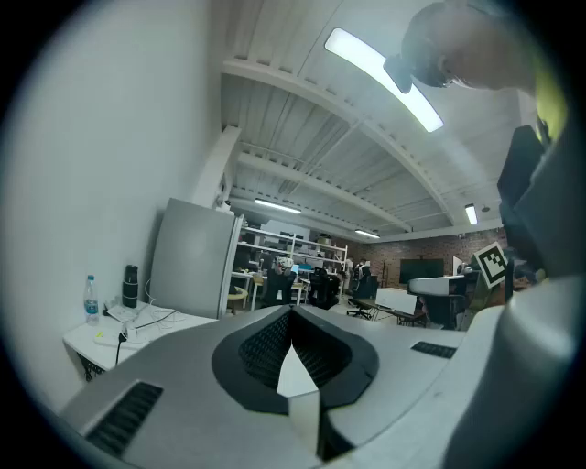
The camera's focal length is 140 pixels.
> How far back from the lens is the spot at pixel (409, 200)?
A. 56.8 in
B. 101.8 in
B.
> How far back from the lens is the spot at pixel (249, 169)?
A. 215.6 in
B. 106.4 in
B.
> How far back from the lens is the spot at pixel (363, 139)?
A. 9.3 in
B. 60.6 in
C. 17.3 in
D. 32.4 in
B.
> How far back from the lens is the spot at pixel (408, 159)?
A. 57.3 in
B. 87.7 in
A.
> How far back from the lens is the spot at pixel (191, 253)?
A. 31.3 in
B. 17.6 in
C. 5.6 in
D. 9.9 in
A.
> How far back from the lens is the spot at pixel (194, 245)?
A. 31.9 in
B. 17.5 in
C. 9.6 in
A.
